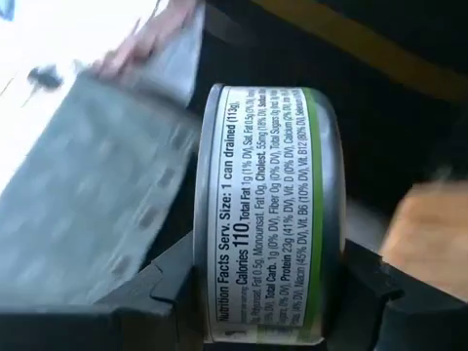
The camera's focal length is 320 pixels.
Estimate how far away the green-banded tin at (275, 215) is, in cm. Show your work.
Physical size: about 3.5 cm
Endpoints: (195, 213), (341, 218)
Size in pixels = sqrt((341 - 195)^2 + (218 - 213)^2) = 146 px
Depth = focal length * physical size / size in pixels = 320 * 3.5 / 146 = 7.7 cm
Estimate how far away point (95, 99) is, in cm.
114.5
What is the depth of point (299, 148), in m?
0.079
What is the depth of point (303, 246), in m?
0.073
